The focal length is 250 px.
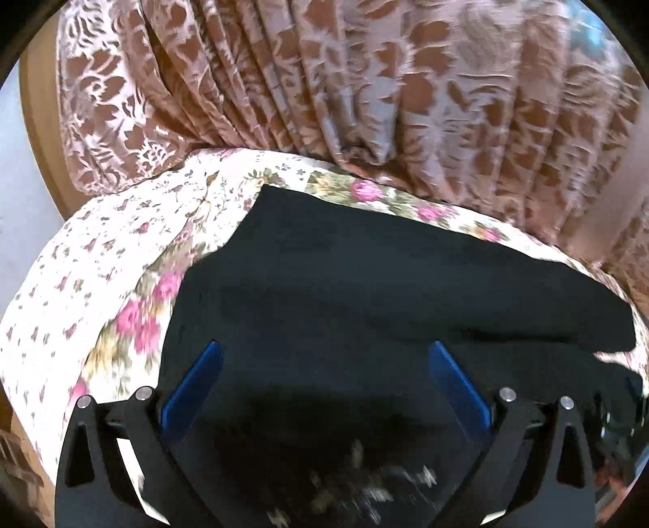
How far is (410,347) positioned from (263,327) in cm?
12.5

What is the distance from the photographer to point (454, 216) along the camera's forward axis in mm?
341

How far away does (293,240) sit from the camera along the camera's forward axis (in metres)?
0.266

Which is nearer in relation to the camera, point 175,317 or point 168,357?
point 168,357

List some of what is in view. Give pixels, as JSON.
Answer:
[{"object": "floral bedsheet", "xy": [81, 264]}]

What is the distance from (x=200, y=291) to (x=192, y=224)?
0.436 ft

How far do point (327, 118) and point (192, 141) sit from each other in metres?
0.255

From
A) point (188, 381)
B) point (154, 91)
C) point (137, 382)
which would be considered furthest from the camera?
point (154, 91)

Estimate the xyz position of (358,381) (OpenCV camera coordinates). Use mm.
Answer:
(27, 86, 182)

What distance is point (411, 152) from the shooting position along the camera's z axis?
0.307 metres

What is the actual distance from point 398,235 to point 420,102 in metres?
0.172

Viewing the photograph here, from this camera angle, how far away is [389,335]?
199mm

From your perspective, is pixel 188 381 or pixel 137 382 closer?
pixel 188 381

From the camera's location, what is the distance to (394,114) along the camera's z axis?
10.37 inches

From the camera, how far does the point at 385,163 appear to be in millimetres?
345

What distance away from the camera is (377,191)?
14.16 inches

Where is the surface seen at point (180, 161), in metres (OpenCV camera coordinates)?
(-0.272, -0.209, 0.381)

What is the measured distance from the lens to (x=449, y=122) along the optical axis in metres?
0.245
